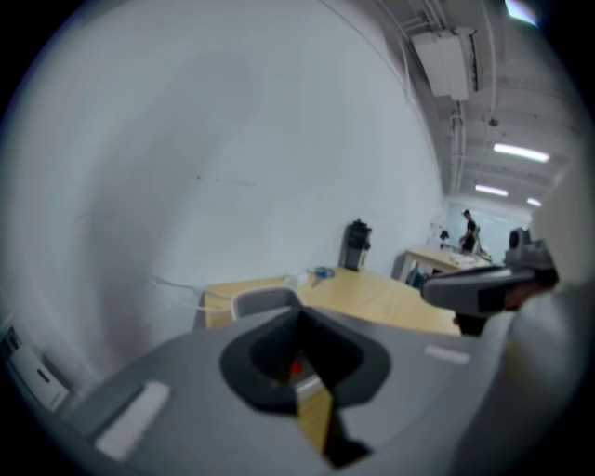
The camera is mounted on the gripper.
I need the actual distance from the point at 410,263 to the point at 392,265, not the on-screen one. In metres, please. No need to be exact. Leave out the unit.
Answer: 0.19
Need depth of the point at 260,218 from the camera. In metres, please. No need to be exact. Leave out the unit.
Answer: 0.34
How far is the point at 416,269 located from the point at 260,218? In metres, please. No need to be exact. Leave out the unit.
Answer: 2.24
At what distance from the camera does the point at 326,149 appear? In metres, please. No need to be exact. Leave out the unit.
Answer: 0.40
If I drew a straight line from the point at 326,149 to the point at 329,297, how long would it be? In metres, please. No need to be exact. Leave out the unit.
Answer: 0.44
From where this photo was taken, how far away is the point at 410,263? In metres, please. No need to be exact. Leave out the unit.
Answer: 1.05
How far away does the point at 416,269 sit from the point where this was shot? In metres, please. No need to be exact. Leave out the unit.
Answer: 1.63
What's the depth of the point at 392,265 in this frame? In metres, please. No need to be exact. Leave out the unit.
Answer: 1.05
